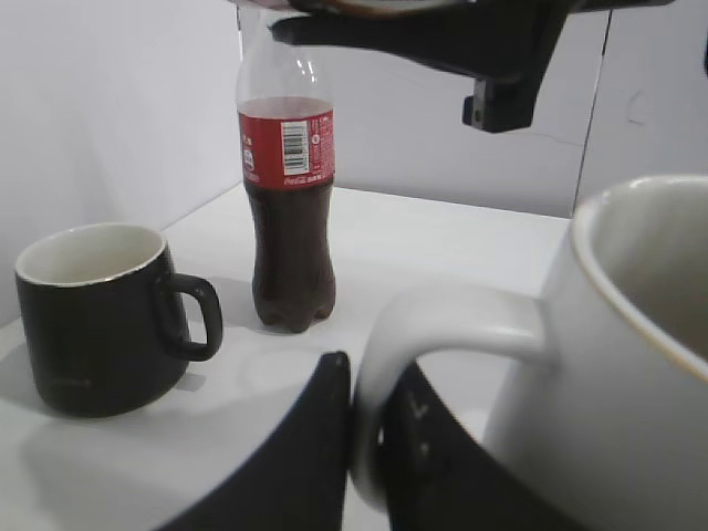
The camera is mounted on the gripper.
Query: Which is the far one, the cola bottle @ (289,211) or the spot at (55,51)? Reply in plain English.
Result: As for the cola bottle @ (289,211) and the spot at (55,51), the farther away is the spot at (55,51).
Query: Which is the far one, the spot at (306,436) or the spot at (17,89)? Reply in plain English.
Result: As for the spot at (306,436) and the spot at (17,89), the farther away is the spot at (17,89).
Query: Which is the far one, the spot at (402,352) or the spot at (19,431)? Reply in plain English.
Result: As for the spot at (402,352) and the spot at (19,431), the farther away is the spot at (19,431).
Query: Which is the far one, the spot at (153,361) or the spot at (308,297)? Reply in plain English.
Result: As for the spot at (153,361) and the spot at (308,297), the farther away is the spot at (308,297).
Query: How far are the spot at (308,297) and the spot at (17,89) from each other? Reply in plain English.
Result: The distance separating the spot at (308,297) and the spot at (17,89) is roughly 25.3 cm.
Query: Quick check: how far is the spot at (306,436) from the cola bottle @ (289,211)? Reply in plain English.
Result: The distance separating the spot at (306,436) and the cola bottle @ (289,211) is roughly 28.3 cm.
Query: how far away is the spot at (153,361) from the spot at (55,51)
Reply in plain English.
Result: The real-world distance between the spot at (55,51) and the spot at (153,361) is approximately 25.8 cm.
